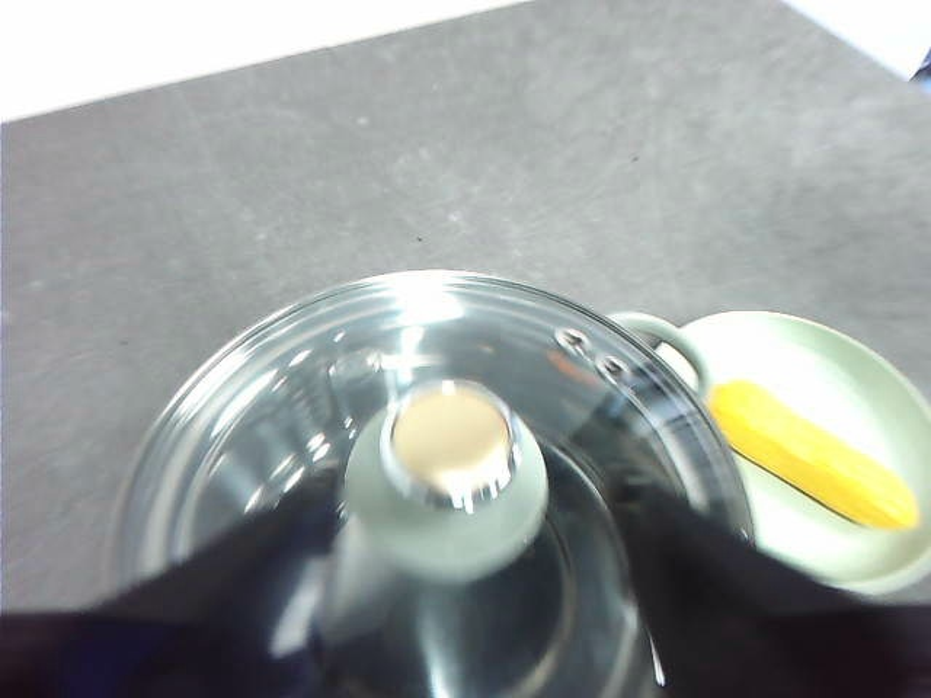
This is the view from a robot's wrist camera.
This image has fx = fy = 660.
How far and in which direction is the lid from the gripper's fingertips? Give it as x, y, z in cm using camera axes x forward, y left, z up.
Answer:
[8.4, 0.0, 0.8]
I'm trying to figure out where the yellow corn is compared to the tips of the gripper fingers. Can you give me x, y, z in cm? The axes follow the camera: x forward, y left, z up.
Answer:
[27.4, -17.5, -2.1]
